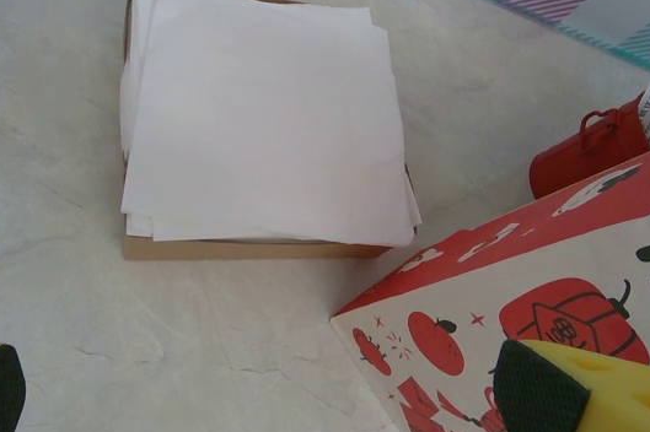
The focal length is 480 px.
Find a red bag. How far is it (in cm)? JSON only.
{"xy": [614, 138], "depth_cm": 39.4}
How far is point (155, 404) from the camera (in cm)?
31.3
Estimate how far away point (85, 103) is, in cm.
38.4
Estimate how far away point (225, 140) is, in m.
0.333
